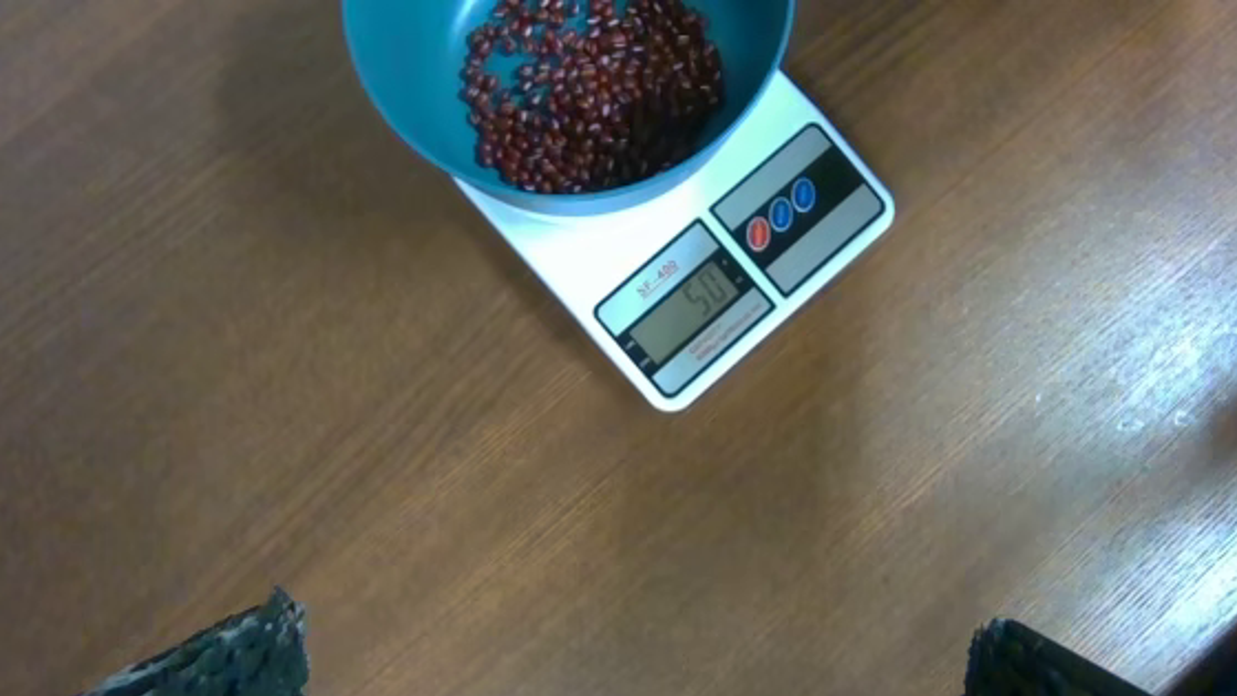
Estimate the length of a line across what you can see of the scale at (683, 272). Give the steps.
Actual size ≈ 15.2 cm
Edges: (563, 303), (803, 94)
Apparent size = sqrt((803 - 563)^2 + (303 - 94)^2) = 318 px
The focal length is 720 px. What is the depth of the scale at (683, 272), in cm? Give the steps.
Distance = focal length * actual size / apparent size = 720 * 15.2 / 318 = 34.4 cm
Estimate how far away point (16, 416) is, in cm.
35.1
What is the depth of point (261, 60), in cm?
37.2
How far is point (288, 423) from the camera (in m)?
0.349
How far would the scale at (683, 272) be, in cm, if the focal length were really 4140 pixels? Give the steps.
Distance = focal length * actual size / apparent size = 4140 * 15.2 / 318 = 197.9 cm
